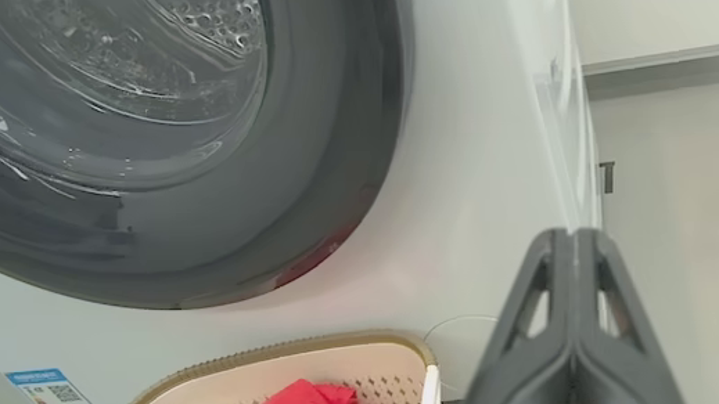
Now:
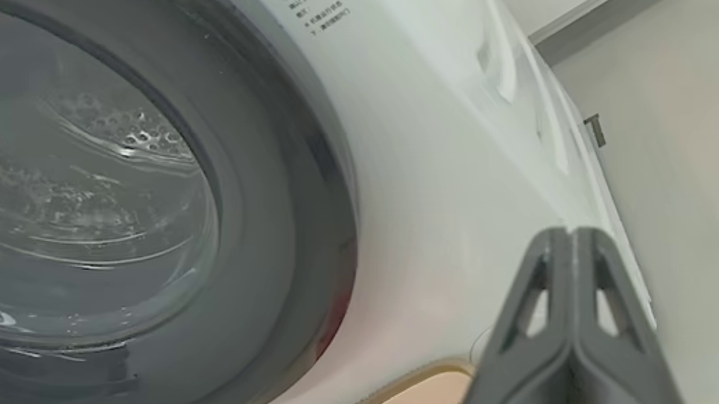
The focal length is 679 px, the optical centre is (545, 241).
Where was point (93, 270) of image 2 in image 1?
[100, 110]
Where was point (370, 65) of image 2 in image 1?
[465, 32]
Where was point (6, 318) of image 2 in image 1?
[1, 124]
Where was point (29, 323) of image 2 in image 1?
[25, 138]
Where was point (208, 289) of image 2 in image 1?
[209, 175]
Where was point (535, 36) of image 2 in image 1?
[586, 68]
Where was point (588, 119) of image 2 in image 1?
[603, 163]
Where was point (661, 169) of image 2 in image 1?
[660, 236]
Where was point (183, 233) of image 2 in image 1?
[207, 111]
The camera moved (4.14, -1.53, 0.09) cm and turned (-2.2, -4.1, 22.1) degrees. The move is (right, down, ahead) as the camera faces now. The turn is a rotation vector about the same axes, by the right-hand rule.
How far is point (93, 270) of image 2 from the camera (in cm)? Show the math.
In image 1: (100, 110)
Lens distortion: small
Without the rotation = (100, 110) rotated by (2.2, 4.1, -22.1) degrees = (144, 251)
Shift in x = 144 - 93 = 51 px
Pixels from centre = 144 - 545 = -401 px
Depth = (focal length * move right - pixels from centre * move ahead) / shift = (679 * 4.14 - (-401) * 0.09) / 51 = (2811.06 - (-36.09)) / 51 = 2847.15 / 51 = 55.8 cm
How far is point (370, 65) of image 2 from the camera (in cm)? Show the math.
In image 1: (465, 32)
Lens distortion: small
Without the rotation = (465, 32) rotated by (2.2, 4.1, -22.1) degrees = (434, 43)
Shift in x = 434 - 370 = 64 px
Pixels from centre = 434 - 545 = -111 px
Depth = (focal length * move right - pixels from centre * move ahead) / shift = (679 * 4.14 - (-111) * 0.09) / 64 = (2811.06 - (-9.99)) / 64 = 2821.05 / 64 = 44.1 cm
